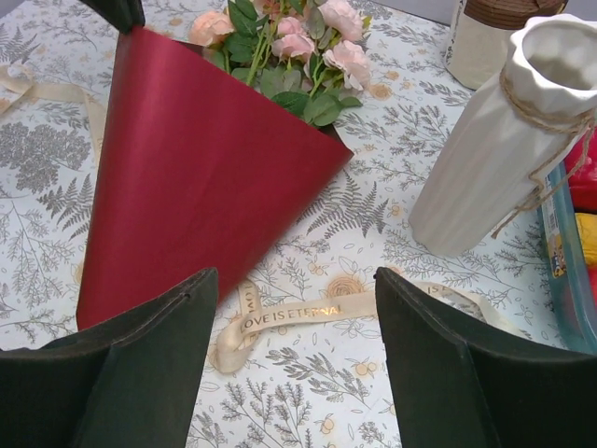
Judging from the image, how far is the spot at column 302, row 398 from the loose ribbon seen at column 309, row 309? I need it in cm. Answer: 8.7 centimetres
How far are the spot at column 83, row 16 and the spot at column 343, row 240 from each other? I need it in cm. Answer: 59.2 centimetres
For the spot at column 83, row 16 and the loose ribbon seen at column 309, row 309, which is farther from the camera? Answer: the spot at column 83, row 16
Does the spot at column 343, row 240 fall at a range of less than 20 centimetres from the camera? Reply YES or NO. Answer: NO
Camera-to-spot at column 90, row 344 range? I need it in cm. Answer: 7.2 centimetres
I'd like the distance from the camera to the spot at column 391, row 243. I need it in cm. Answer: 42.2 centimetres
How far off is the spot at column 366, row 129 from whoever took this picture? I need it in cm. Answer: 49.3 centimetres
